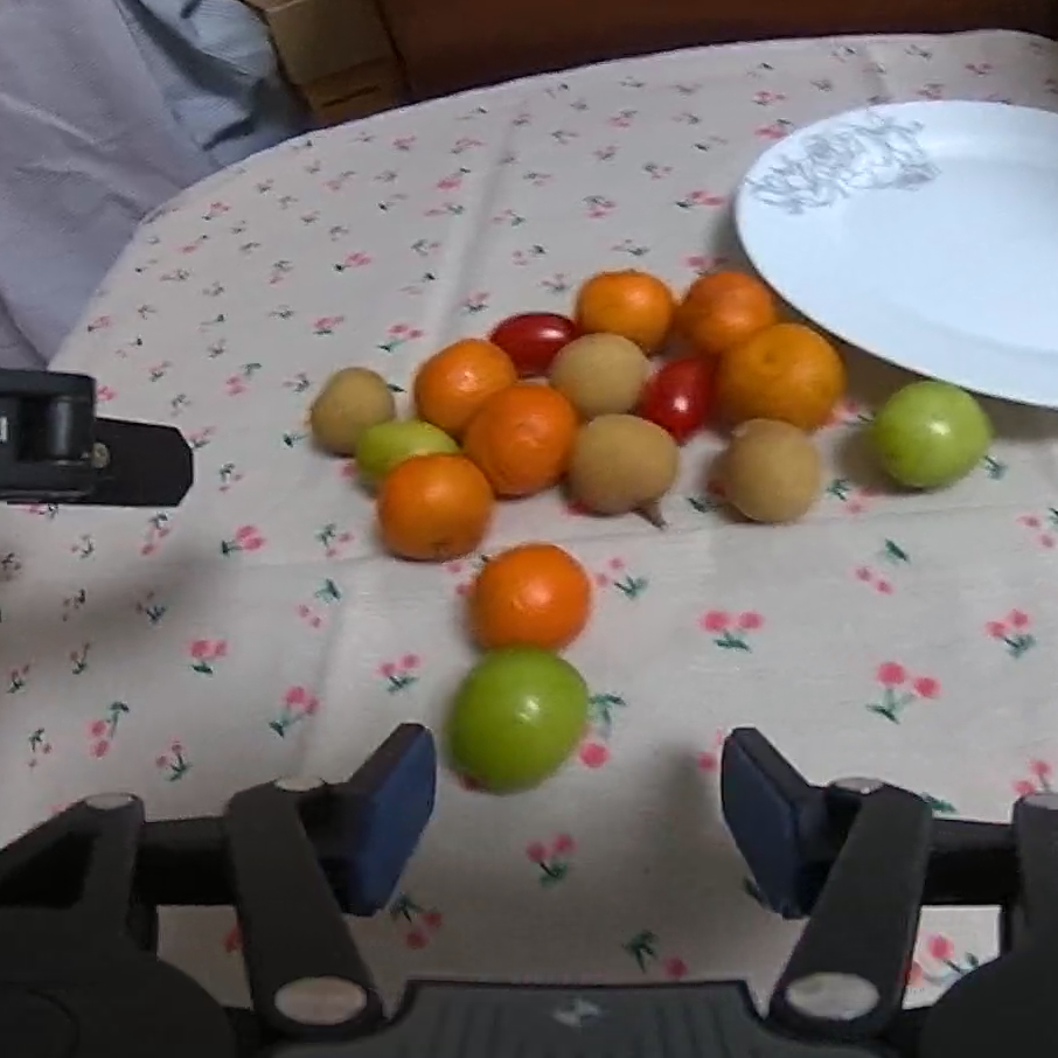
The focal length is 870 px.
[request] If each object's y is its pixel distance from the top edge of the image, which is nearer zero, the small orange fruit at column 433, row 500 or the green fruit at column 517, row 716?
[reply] the small orange fruit
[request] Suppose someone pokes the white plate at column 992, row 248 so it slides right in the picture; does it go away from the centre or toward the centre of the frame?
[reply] away from the centre
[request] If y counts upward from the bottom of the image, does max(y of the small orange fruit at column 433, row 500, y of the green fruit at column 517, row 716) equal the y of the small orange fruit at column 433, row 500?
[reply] yes
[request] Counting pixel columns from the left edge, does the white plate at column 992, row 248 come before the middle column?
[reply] no
